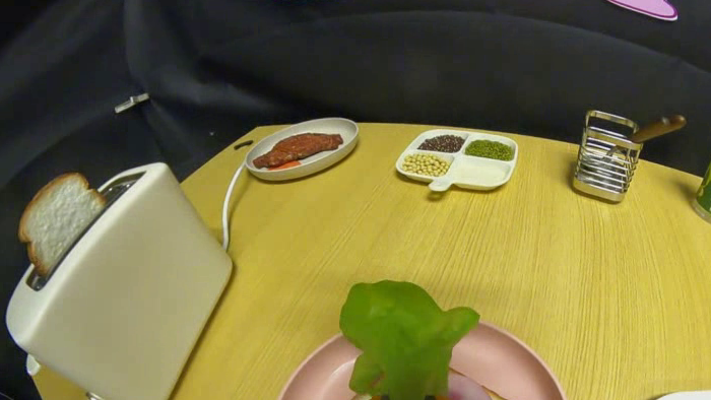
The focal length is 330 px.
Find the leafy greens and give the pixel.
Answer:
[404,339]

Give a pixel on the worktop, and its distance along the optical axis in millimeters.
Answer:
[567,278], 257 millimeters

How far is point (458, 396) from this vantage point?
6.52 inches

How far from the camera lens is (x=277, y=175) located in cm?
51.0

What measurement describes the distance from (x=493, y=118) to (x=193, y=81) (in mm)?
765

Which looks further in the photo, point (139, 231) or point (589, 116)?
point (589, 116)

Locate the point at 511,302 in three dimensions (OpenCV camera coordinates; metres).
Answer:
(0.133, 0.097, 0.249)

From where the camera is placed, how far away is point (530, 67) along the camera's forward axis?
0.49m

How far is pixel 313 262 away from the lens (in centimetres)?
34.3

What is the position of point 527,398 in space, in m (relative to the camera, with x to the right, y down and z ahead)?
(0.112, 0.147, 0.161)

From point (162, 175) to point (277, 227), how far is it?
18.7 centimetres

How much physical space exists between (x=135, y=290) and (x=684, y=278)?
52.4 cm

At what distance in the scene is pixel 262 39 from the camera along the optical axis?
66.4cm

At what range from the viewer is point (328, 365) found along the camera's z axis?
0.21 meters

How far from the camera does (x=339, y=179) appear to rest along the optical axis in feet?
1.63

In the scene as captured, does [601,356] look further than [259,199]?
No

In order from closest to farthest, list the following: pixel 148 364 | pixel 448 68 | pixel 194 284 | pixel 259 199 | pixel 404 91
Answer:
pixel 148 364, pixel 194 284, pixel 259 199, pixel 448 68, pixel 404 91

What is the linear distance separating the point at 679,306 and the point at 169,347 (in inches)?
19.10

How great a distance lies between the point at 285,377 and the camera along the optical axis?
8.94 inches
